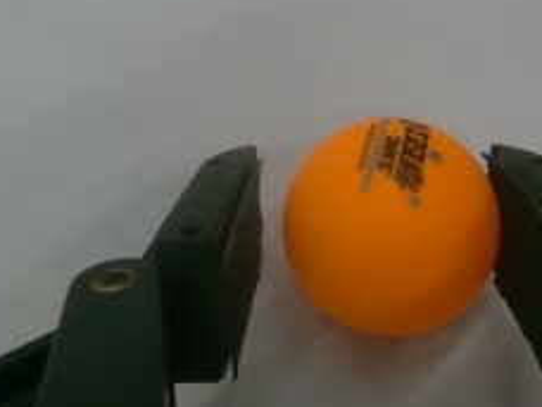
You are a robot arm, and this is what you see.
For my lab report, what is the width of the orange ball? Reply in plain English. The estimated width of the orange ball is 1.2 inches.
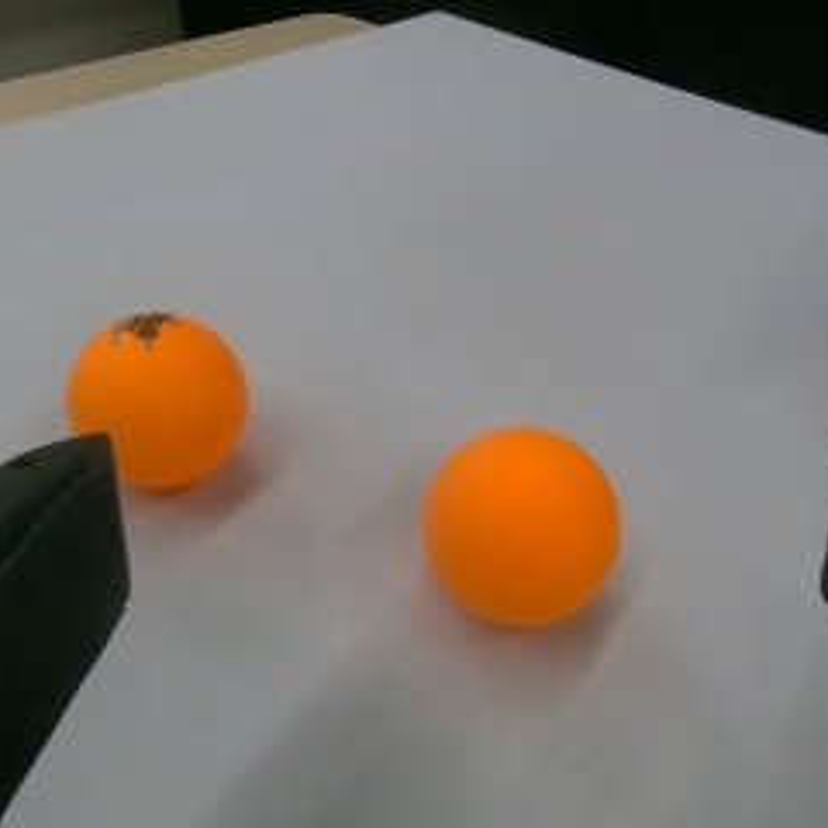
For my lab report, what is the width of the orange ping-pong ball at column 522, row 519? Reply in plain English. The estimated width of the orange ping-pong ball at column 522, row 519 is 1.5 inches.
